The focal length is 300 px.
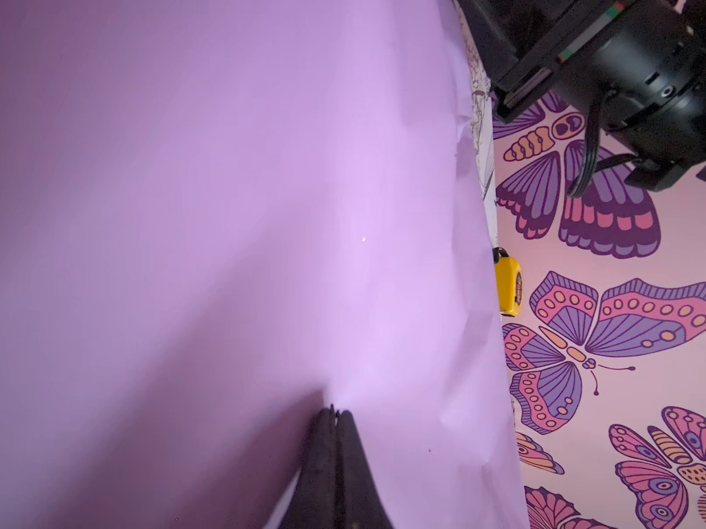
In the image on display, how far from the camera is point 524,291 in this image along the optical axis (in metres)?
0.448

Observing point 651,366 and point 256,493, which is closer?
point 256,493

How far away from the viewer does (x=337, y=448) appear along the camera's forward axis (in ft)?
0.245

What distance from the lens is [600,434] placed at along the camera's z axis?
1.516 ft

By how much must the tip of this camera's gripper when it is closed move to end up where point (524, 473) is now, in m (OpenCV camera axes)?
(0.309, 0.295, 0.457)

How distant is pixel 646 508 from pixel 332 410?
63.6 cm

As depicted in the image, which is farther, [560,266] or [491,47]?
[560,266]

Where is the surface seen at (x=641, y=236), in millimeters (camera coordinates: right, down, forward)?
(330, -31, 362)

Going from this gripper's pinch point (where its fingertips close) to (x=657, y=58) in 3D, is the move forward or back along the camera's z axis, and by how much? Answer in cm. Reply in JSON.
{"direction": "forward", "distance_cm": 7.1}

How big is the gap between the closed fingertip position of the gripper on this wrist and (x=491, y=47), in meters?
0.215

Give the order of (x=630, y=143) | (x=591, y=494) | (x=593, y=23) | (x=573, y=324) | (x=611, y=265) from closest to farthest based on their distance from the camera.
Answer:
1. (x=593, y=23)
2. (x=630, y=143)
3. (x=611, y=265)
4. (x=573, y=324)
5. (x=591, y=494)

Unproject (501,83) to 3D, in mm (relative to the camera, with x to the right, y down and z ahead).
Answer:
(94, -109, 193)

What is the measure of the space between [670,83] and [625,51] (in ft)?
0.102

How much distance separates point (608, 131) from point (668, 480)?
0.496 metres

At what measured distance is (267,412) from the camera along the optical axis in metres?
0.077

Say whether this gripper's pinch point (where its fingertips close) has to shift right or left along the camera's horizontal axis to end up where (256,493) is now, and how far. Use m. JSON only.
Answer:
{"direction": "left", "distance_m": 0.018}

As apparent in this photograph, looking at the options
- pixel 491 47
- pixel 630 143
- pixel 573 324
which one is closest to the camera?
pixel 491 47

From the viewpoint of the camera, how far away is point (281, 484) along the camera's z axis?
0.270ft

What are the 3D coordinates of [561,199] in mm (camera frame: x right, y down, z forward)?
(260, -78, 388)

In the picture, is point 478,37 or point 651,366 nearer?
point 478,37

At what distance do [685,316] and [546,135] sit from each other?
0.250 meters

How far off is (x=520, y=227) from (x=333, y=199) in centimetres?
41.7

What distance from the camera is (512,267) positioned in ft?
1.078

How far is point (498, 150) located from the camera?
406 mm

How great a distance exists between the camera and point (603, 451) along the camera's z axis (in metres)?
0.468

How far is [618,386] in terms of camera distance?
16.85 inches
